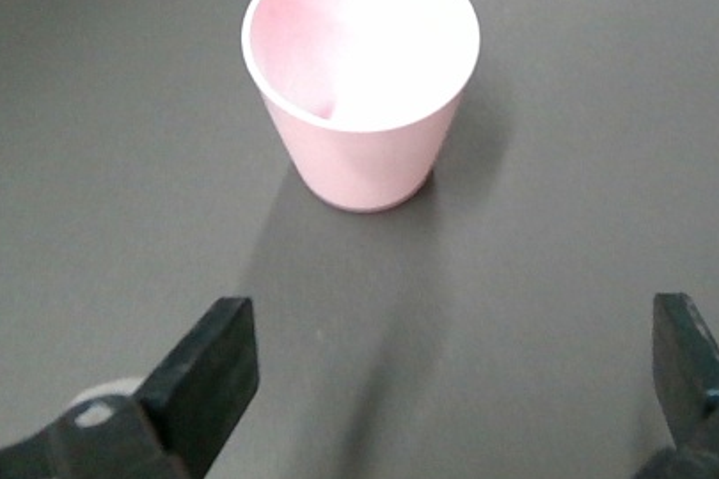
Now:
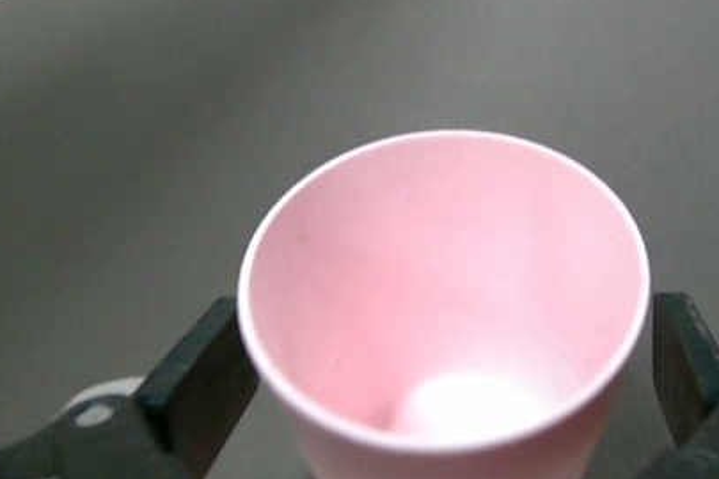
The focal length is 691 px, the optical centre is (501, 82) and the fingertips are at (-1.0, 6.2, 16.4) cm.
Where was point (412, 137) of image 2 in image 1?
out of view
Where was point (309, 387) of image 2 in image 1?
[281, 89]
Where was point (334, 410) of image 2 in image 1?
[299, 103]
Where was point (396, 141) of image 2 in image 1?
out of view
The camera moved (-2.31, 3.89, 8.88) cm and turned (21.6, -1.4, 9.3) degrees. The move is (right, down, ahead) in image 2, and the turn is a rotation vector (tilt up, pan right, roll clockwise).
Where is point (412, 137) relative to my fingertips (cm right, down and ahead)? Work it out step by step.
Same point in image 1: out of view, so can't triangulate
Depth ~ 15.4 cm
Right of the camera = (x - centre x) * depth / focal length = (412 - 501) * 15.4 / 691 = -2.0 cm
Down from the camera = (y - centre y) * depth / focal length = (137 - 82) * 15.4 / 691 = 1.2 cm
Offset = (right, down, depth) - fingertips = (-2.0, 1.2, 15.4) - (-1.0, 6.2, 16.4) = (-1.0, -5.0, -1.0) cm
Between the fingers? no
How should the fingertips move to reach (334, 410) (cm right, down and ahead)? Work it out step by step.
Same point in image 1: (299, 103)
Lens distortion: small
Corrected for the turn = (299, 103) rotated by (-21.6, 1.4, -9.3) degrees = (328, 414)
Parallax in x = 328 - 334 = -6 px, too small to triangulate
Depth ~ 15.8 cm
Right of the camera = (x - centre x) * depth / focal length = (334 - 501) * 15.8 / 691 = -3.8 cm
Down from the camera = (y - centre y) * depth / focal length = (410 - 82) * 15.8 / 691 = 7.5 cm
Offset = (right, down, depth) - fingertips = (-3.8, 7.5, 15.8) - (-1.0, 6.2, 16.4) = (-2.8, 1.3, -0.6) cm
Between the fingers? maybe
